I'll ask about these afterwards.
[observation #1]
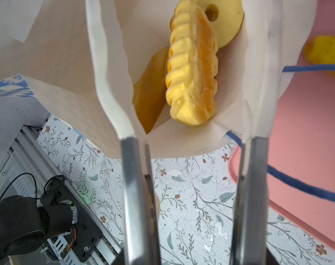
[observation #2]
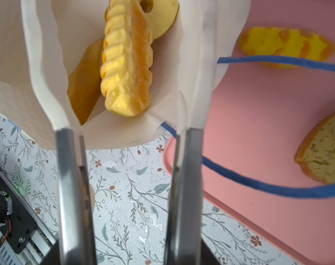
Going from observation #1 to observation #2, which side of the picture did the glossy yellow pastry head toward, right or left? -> Left
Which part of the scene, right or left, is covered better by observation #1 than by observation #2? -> Left
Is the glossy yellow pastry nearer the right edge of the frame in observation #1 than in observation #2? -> Yes
